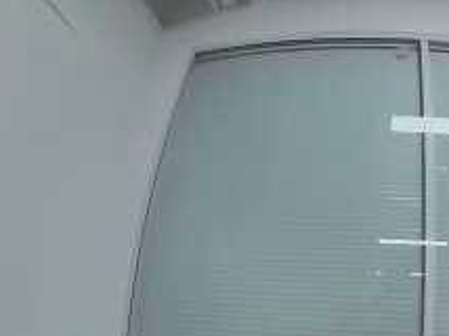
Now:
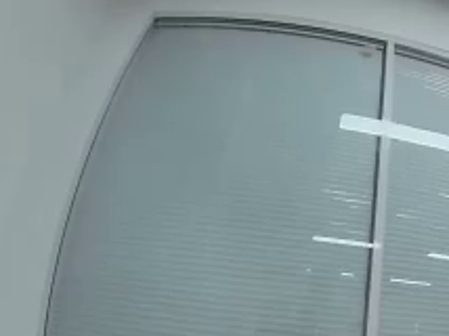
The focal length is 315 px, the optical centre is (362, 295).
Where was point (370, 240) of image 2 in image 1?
[422, 237]
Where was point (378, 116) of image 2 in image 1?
[421, 114]
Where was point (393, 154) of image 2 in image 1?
[439, 149]
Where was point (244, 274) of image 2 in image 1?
[306, 283]
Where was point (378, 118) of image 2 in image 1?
[421, 116]
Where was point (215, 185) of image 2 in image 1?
[272, 203]
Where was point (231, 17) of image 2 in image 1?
[267, 42]
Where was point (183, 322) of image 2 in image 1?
[253, 332]
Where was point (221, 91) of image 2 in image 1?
[268, 113]
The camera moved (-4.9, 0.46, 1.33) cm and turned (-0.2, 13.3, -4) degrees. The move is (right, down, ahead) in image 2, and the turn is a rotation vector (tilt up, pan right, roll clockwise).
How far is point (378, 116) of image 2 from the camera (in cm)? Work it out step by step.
Match in image 1: (421, 114)
Lens distortion: too large to triangulate
Estimated depth ≈ 115.3 cm
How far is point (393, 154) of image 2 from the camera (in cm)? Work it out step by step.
Match in image 1: (439, 149)
Lens distortion: too large to triangulate
Estimated depth ≈ 113.2 cm
